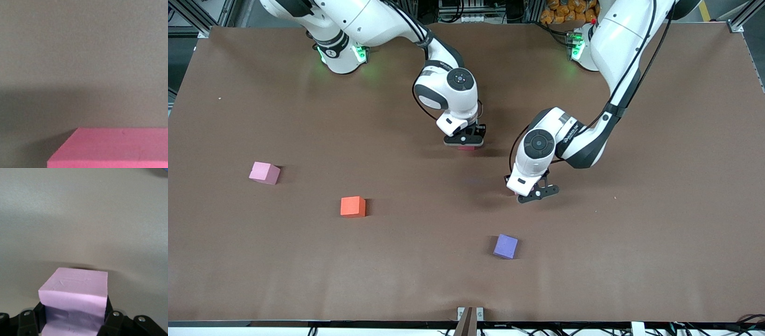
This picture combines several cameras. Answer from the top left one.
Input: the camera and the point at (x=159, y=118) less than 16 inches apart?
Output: Yes.
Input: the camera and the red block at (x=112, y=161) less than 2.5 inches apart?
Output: No.
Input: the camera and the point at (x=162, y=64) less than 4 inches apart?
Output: No.
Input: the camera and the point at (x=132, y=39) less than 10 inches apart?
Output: Yes.
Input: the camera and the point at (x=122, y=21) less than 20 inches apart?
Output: Yes.
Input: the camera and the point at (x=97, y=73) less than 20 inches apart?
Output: Yes.
